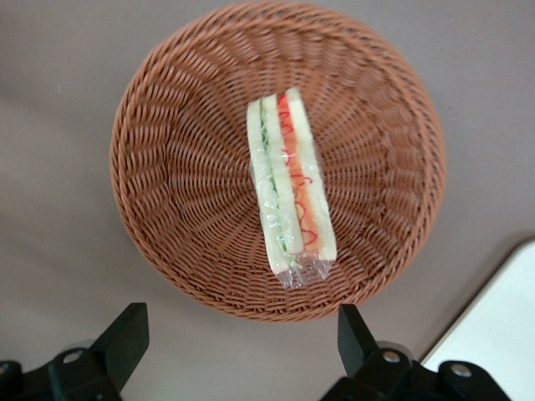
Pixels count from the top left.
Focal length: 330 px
Q1. How distant is the sandwich from the gripper fingertips, in centimetres? Round it.
A1. 10 cm.

Q2. What's the left/right, up/down, in/out move that gets the jaws onto the basket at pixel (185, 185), in centimetres? Round it.
A2. 7 cm left, then 4 cm up, then 18 cm forward.

